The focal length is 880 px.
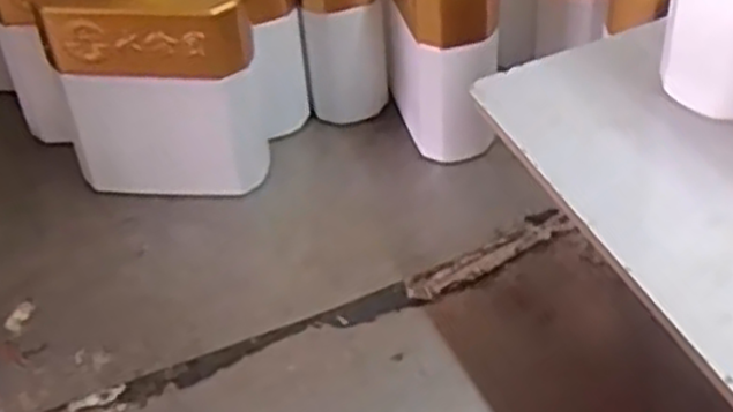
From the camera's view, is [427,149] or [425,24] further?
[427,149]

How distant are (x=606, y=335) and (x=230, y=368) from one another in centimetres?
20.0

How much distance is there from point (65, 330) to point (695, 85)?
0.346 meters

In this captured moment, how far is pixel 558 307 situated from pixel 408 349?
0.087 metres

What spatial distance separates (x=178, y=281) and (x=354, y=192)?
0.118m

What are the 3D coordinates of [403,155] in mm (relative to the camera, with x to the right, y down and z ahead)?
(24, -33, 572)

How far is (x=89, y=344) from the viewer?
48.3 cm

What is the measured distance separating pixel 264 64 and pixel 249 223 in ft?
0.322

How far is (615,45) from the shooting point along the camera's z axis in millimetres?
425

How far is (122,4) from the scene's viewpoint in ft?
1.564

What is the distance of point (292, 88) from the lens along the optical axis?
0.564 meters

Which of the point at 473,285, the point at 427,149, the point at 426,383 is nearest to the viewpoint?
the point at 426,383

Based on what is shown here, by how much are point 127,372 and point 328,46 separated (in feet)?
0.733

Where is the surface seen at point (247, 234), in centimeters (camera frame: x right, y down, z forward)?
(-7.0, 1.7, 53.4)

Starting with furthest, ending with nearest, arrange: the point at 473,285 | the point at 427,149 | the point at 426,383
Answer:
1. the point at 427,149
2. the point at 473,285
3. the point at 426,383

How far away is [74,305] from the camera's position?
0.503 meters

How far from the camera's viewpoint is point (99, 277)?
0.519 meters

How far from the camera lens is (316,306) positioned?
49.2 cm

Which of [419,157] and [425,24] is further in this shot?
[419,157]

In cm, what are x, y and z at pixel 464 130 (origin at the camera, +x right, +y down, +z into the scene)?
(6.1, -4.7, 54.8)

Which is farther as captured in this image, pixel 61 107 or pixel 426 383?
pixel 61 107

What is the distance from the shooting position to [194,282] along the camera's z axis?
1.688ft

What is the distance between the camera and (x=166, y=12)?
47.6cm
